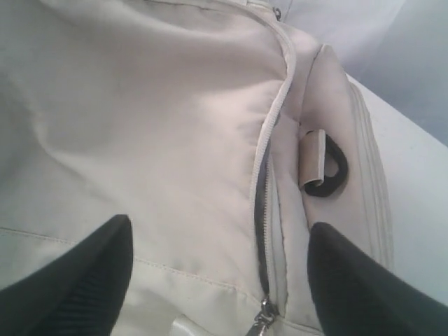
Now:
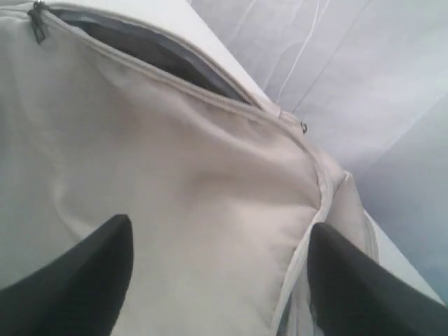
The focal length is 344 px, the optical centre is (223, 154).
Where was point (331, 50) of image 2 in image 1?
out of view
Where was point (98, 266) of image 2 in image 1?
on the gripper
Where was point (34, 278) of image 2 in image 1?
on the gripper
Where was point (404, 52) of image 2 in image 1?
out of view
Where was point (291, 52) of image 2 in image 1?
out of view
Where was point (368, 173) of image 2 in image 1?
[375, 56]
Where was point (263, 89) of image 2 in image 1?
out of view
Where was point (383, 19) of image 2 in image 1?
out of view
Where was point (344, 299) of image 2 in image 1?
on the gripper
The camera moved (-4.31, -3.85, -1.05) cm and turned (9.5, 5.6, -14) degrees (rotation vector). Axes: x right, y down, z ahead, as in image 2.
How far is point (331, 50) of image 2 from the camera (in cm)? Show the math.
In image 1: out of view, so can't triangulate
Depth ≈ 58.6 cm
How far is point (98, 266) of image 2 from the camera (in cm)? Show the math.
In image 1: it moves with the camera, so can't triangulate
Depth ≈ 8.9 cm
